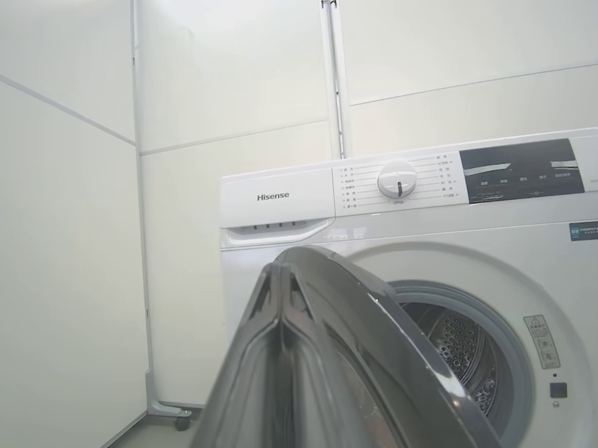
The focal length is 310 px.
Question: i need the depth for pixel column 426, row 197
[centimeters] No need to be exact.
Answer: Pixel column 426, row 197 sits about 43 cm away.

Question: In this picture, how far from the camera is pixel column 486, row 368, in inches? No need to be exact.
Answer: About 18 in from the camera.

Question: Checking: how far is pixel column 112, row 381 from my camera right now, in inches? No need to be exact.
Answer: That's 38 in.

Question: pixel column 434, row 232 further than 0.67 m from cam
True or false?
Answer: false

